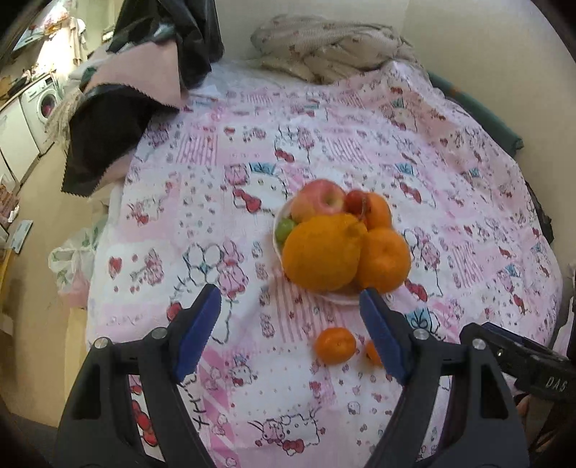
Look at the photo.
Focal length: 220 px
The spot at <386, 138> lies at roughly 0.539m from the camera.
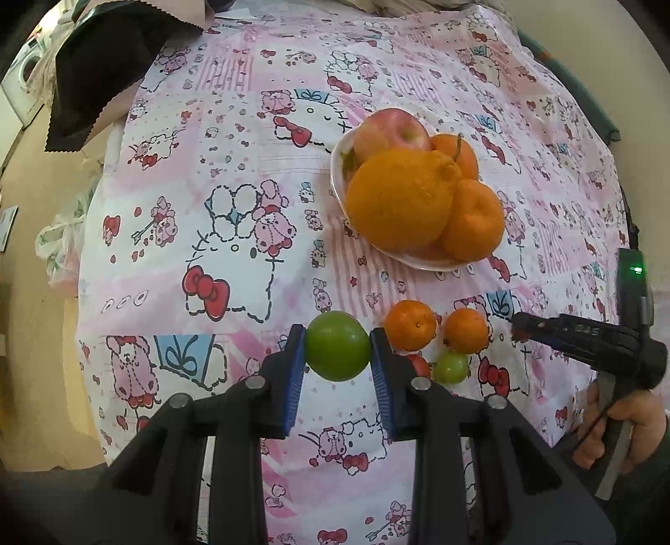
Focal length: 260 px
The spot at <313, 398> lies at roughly 0.186m from the camera.
